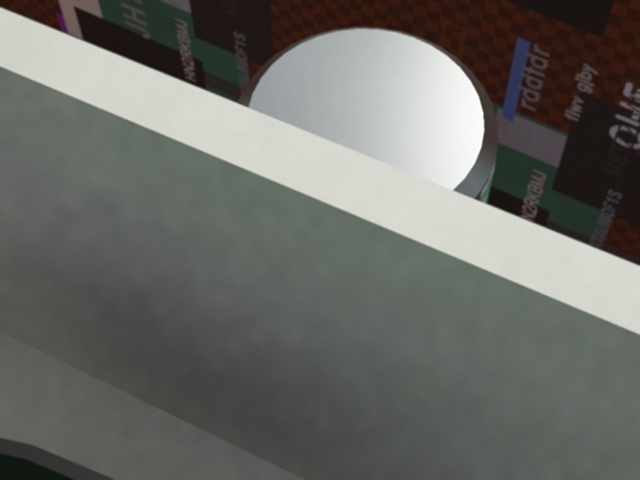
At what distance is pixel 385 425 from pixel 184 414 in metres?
0.095

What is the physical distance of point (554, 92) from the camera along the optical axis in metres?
0.761

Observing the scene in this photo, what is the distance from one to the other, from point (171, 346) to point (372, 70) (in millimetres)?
94

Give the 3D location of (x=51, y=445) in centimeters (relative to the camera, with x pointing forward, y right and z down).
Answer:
(36.4, -8.5, 6.5)

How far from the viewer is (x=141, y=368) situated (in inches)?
13.57

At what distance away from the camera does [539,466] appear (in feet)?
0.864

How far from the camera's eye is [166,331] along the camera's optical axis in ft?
1.011

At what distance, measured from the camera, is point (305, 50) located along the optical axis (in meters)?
0.292

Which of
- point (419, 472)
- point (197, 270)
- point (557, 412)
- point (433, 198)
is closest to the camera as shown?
point (433, 198)

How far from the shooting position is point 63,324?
0.346m

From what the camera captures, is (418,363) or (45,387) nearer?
(418,363)

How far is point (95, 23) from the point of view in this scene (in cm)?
98.7

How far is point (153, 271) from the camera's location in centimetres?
27.8

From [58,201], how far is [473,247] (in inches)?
4.36

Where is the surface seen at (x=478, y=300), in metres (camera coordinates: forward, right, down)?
(0.214, 0.030, 0.011)

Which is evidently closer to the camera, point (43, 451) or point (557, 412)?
point (43, 451)

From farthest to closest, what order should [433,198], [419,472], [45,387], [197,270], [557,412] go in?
1. [45,387]
2. [419,472]
3. [197,270]
4. [557,412]
5. [433,198]

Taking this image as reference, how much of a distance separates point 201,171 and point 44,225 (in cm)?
7.8

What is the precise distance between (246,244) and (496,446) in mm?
77

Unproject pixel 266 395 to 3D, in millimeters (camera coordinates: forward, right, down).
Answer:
(312, -15, 42)

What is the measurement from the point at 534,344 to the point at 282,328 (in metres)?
0.071

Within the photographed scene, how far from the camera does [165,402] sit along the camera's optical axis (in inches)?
14.22
